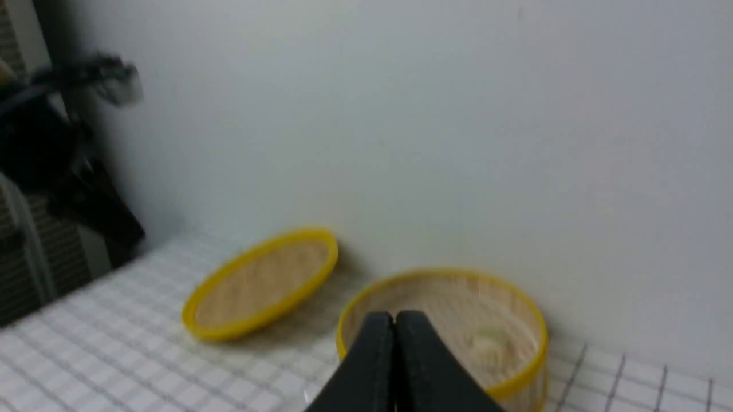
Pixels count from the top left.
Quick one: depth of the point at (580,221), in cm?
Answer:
around 57.6 cm
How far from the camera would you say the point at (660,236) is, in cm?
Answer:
around 53.6 cm
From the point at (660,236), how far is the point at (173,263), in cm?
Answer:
around 76.2 cm
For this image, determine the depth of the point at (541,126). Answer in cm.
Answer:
around 55.9 cm
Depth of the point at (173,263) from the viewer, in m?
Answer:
around 0.925 m
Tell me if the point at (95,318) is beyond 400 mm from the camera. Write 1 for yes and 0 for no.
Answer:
1
